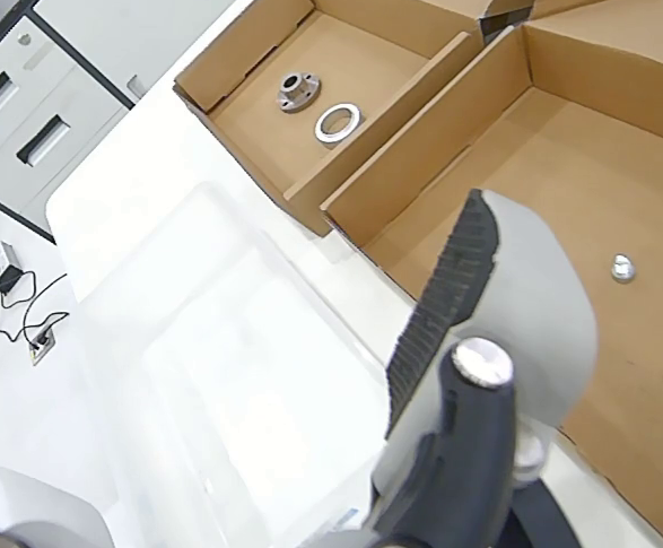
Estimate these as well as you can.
Work out how far pixel <34, 97> is from the camera's viewpoint.

Its depth is about 87.7 cm.

Find the distance between pixel <299, 330> and the camera.

The camera is 48.6 cm from pixel <299, 330>.

How far from the camera would you say pixel <338, 223> is?

It's about 45.7 cm away.

Need depth of pixel <469, 83> from the camera.

Roughly 45.5 cm.

Is pixel <145, 86> in excess of 70 cm from the lens?

Yes.

How far away from the viewer does pixel <273, 314> sit?

50.4 cm, roughly.

